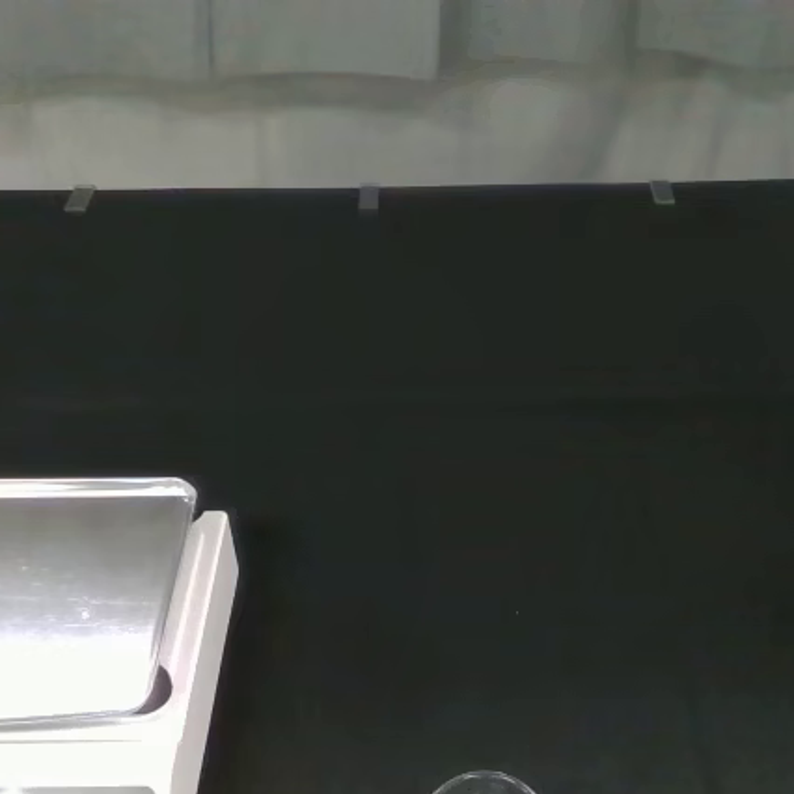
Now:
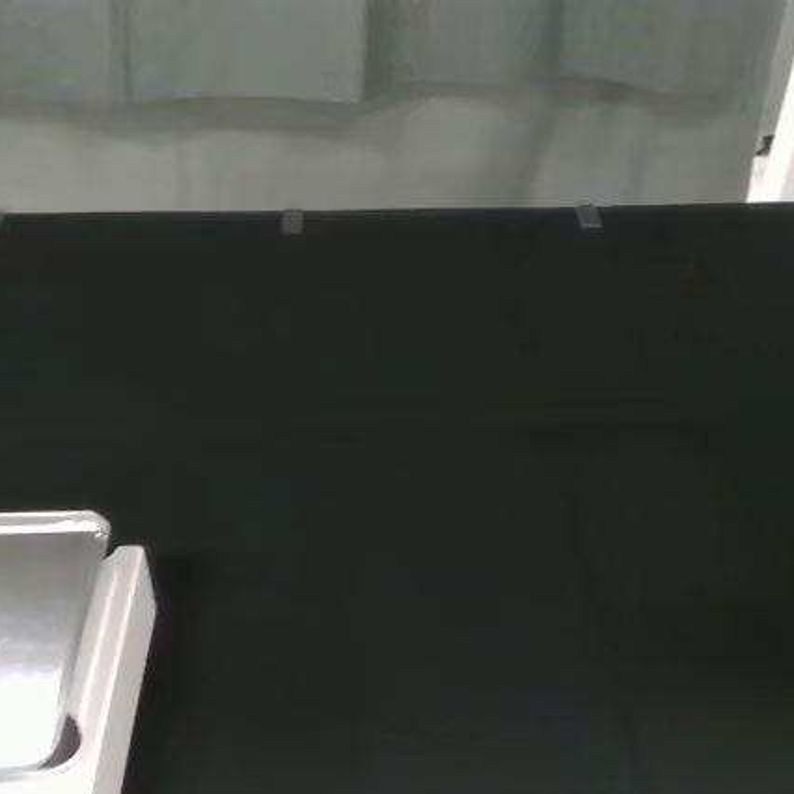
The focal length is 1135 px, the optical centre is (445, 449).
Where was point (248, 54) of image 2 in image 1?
[328, 31]
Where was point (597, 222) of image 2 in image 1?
[670, 199]
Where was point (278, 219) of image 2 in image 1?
[355, 196]
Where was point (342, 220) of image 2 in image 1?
[417, 197]
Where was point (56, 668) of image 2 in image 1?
[149, 622]
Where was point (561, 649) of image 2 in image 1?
[625, 619]
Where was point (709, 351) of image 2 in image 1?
[780, 329]
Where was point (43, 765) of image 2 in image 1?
[137, 711]
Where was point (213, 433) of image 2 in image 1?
[292, 404]
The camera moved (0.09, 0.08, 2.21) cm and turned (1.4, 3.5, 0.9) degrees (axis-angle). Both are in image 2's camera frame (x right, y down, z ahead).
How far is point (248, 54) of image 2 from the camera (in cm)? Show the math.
In image 1: (328, 31)
Lens distortion: small
Corrected for the turn = (328, 31) rotated by (-1.4, -3.5, -0.9) degrees = (252, 61)
Parallax in y = 61 - 54 = 7 px, too small to triangulate
Depth by eye ≈ 125.3 cm
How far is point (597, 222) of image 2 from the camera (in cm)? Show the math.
In image 1: (670, 199)
Lens distortion: small
Corrected for the turn = (670, 199) rotated by (-1.4, -3.5, -0.9) degrees = (594, 227)
Parallax in y = 227 - 222 = 5 px, too small to triangulate
Depth by eye ≈ 102.4 cm
